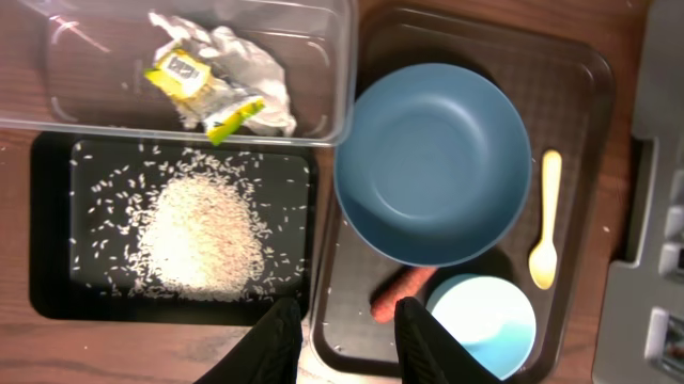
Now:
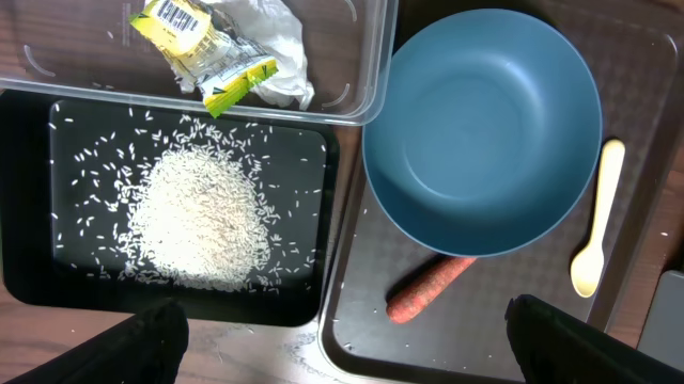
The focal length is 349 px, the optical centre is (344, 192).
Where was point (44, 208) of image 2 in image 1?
[64, 235]
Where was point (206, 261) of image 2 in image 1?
[208, 275]
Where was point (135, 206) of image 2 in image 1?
[144, 228]
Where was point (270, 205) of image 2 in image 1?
[263, 221]
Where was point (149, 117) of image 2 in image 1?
[157, 151]
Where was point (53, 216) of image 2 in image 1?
[72, 241]
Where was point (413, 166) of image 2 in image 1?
[383, 182]
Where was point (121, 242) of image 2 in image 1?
[131, 262]
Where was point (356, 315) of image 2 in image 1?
[343, 317]
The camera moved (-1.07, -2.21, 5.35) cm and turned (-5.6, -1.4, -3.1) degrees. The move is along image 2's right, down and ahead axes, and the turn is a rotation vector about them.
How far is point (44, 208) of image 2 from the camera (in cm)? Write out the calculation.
Match in image 1: (64, 235)
Lens distortion: small
Without the rotation = (64, 235) rotated by (5.6, 1.4, 3.1) degrees = (78, 186)
Parallax in x = 78 - 44 = 34 px
Pixels from centre = 78 - 344 = -266 px
Depth = (focal length * move right - pixels from centre * move ahead) / parallax = (349 * (-1.07) - (-266) * 5.35) / 34 = (-373.43 - (-1423.1)) / 34 = 1049.67 / 34 = 30.9 cm
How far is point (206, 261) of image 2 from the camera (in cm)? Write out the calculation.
Match in image 1: (208, 275)
Lens distortion: small
Without the rotation = (208, 275) rotated by (5.6, 1.4, 3.1) degrees = (217, 232)
Parallax in y = 232 - 261 = -29 px
Pixels from centre = 232 - 192 = 40 px
Depth = (focal length * move down - pixels from centre * move ahead) / parallax = (349 * (-2.21) - 40 * 5.35) / (-29) = (-771.29 - 214) / (-29) = -985.29 / (-29) = 34.0 cm
